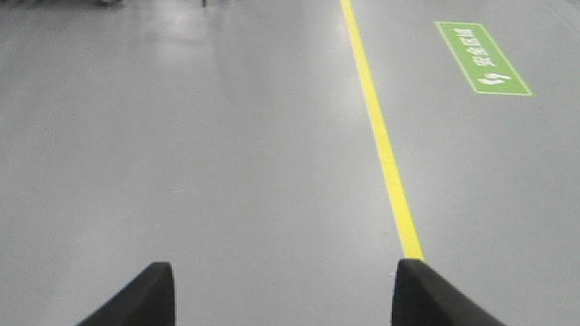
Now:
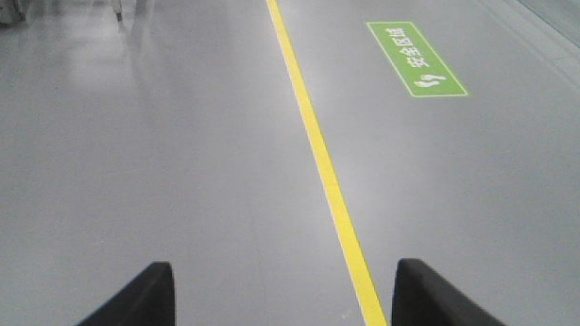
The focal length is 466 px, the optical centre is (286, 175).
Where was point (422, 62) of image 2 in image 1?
[488, 62]
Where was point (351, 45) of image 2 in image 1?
[419, 42]
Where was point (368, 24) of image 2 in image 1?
[437, 23]
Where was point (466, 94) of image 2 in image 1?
[529, 93]
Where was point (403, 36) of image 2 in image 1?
[471, 36]
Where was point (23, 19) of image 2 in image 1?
[120, 0]
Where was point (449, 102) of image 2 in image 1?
[511, 101]
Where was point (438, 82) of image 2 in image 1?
[502, 81]
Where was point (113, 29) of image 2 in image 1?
[198, 14]
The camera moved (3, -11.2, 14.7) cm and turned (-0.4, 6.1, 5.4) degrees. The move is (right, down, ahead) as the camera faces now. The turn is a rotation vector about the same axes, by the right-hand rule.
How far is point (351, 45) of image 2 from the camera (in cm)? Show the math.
Same point in image 1: (419, 42)
Lens distortion: small
With the camera's turn undone = (419, 42) rotated by (0.4, -6.1, -5.4) degrees = (354, 32)
Disparity in y = 32 - 45 = -13 px
Pixels from centre = 32 - 175 = -143 px
Depth = (focal length * move down - pixels from centre * move ahead) / disparity = (466 * (-11.2) - (-143) * 14.7) / (-13) = (-5219.2 - (-2102.1)) / (-13) = -3117.1 / (-13) = 239.8 cm
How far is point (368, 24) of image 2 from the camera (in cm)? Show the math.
Same point in image 1: (437, 23)
Lens distortion: small
With the camera's turn undone = (437, 23) rotated by (0.4, -6.1, -5.4) degrees = (370, 13)
Disparity in y = 13 - 24 = -11 px
Pixels from centre = 13 - 175 = -162 px
Depth = (focal length * move down - pixels from centre * move ahead) / disparity = (466 * (-11.2) - (-162) * 14.7) / (-11) = (-5219.2 - (-2381.4)) / (-11) = -2837.8 / (-11) = 258.0 cm
